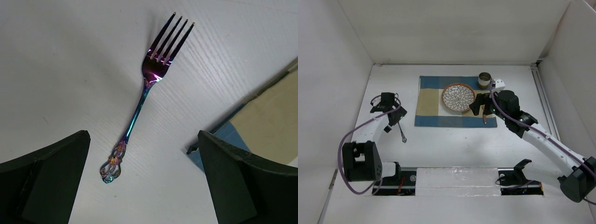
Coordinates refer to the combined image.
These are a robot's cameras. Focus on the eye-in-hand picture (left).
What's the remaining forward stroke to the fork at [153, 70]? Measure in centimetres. 6.7
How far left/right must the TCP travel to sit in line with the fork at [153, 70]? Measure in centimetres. right by 1.0
